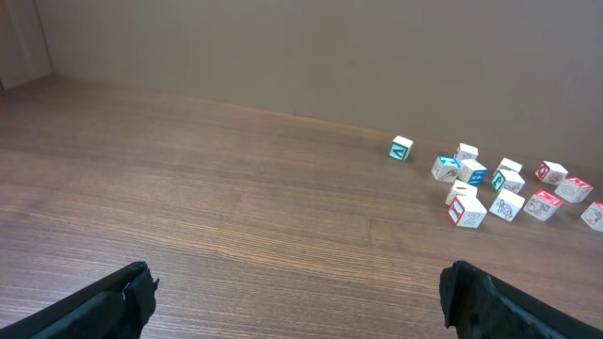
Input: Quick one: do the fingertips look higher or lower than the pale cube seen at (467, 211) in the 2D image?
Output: lower
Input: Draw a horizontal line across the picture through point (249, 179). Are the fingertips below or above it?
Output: below
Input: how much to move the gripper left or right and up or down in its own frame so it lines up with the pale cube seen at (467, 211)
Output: 21.1 cm to the right and 14.5 cm down
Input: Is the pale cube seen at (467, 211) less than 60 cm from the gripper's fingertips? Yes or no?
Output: yes
